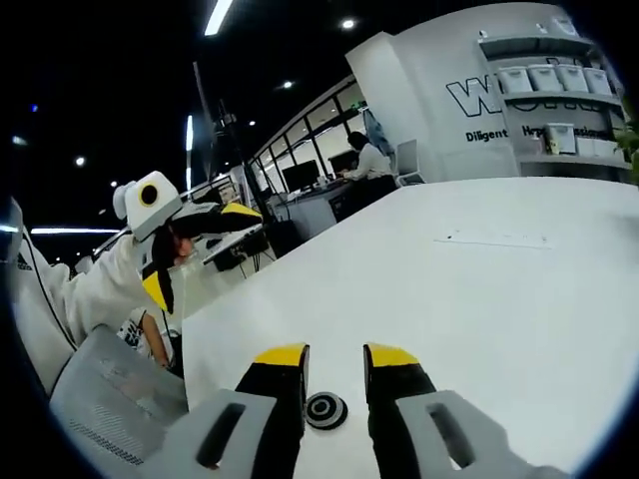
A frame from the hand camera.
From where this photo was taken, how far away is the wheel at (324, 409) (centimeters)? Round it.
16 cm
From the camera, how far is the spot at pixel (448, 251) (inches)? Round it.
14 in
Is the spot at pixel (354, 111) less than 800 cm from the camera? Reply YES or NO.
YES
